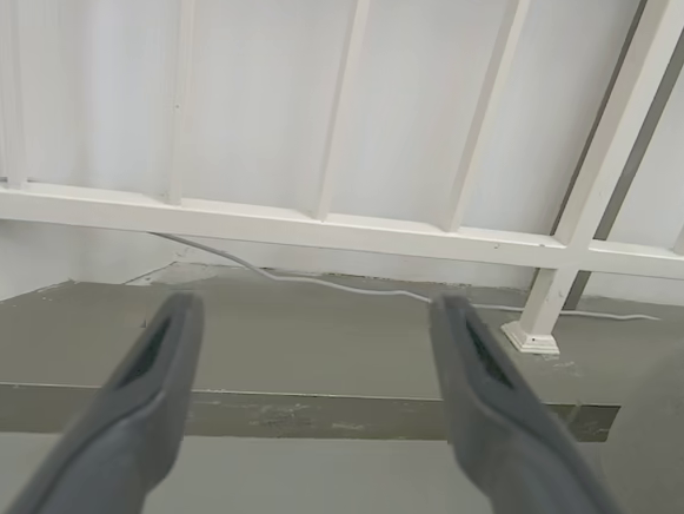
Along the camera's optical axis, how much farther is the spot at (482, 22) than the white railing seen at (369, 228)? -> Looks like 6.4in.
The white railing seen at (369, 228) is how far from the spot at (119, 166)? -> Best guess: 14.9in.
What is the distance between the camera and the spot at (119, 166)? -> Around 32.5in.
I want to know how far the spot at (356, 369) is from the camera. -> It's about 30.6in away.
